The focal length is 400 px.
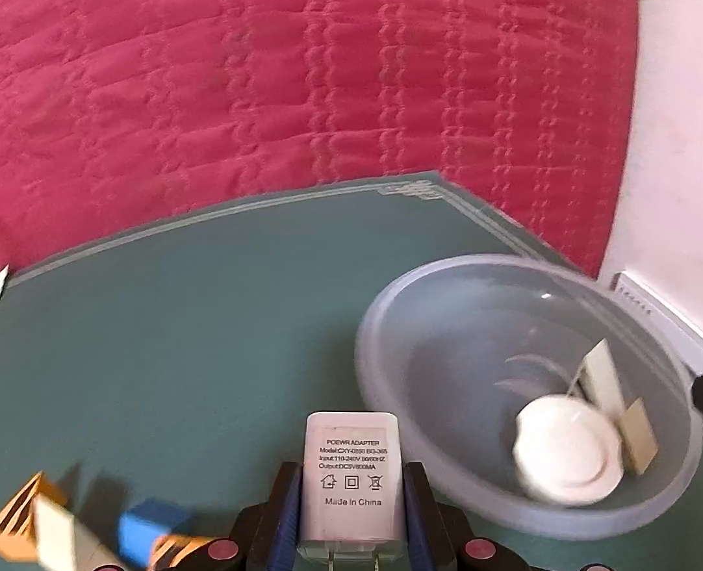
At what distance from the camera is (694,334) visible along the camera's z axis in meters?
0.622

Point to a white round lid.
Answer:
(568,452)

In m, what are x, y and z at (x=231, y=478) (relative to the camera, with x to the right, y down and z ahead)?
(-0.064, 0.099, 0.185)

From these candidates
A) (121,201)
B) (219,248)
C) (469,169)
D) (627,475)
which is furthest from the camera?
(469,169)

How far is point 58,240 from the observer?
0.434 m

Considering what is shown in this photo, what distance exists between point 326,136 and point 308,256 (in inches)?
8.99

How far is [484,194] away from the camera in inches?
25.15

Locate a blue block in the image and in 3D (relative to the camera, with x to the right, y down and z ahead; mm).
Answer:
(145, 530), at (-95, 105, 139)

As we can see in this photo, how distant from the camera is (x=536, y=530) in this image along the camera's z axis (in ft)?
0.414

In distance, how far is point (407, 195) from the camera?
1.679ft

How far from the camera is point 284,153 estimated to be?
0.511m

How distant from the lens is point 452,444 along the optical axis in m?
0.199

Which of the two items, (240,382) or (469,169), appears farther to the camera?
(469,169)

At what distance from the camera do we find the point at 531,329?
28.1cm

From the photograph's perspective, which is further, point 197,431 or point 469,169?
point 469,169

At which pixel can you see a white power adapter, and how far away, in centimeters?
(351, 484), 10.0 centimeters

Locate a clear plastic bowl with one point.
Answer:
[483,290]

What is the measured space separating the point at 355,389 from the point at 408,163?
0.428 metres

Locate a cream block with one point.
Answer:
[603,377]

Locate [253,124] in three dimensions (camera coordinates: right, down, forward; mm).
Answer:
(-124, -213, 480)

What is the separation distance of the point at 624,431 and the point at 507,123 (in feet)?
1.818

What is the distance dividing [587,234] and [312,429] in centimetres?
86.0

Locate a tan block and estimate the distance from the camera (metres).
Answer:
(639,442), 0.173 metres
